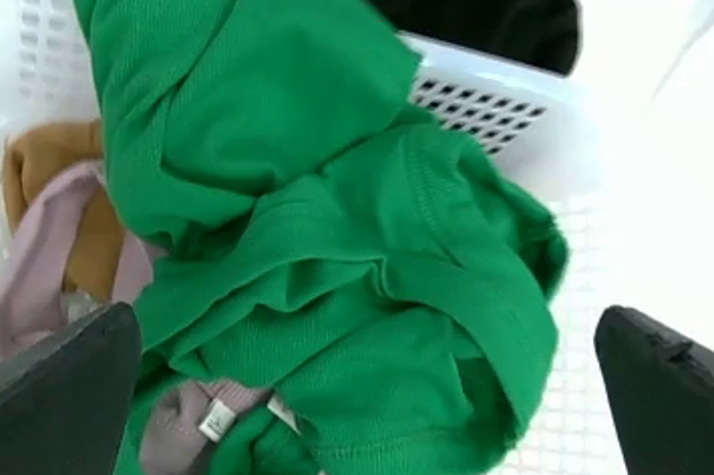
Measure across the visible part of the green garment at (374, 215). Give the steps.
True size ≈ 17.7 cm
Edge pixels: (139, 234), (536, 202)
Apparent size = √((536 − 139)² + (234 − 202)²) = 398 px
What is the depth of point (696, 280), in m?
0.55
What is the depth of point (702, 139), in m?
0.57
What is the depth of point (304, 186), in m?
0.31
